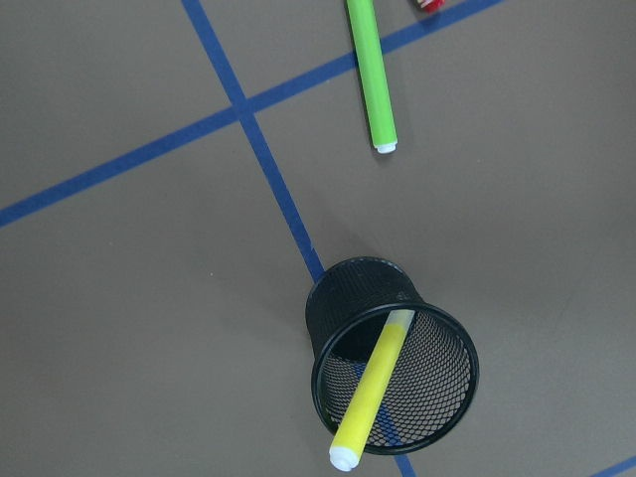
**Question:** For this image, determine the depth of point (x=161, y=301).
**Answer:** ~320mm.

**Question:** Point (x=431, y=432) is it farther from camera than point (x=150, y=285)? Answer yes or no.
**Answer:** No.

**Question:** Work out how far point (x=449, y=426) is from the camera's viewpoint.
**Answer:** ~253mm.

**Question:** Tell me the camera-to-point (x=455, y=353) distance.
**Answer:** ~266mm.

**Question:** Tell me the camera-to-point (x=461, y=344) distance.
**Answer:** ~250mm.

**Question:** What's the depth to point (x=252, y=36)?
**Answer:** ~286mm.

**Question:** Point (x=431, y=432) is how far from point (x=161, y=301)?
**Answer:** ~195mm.

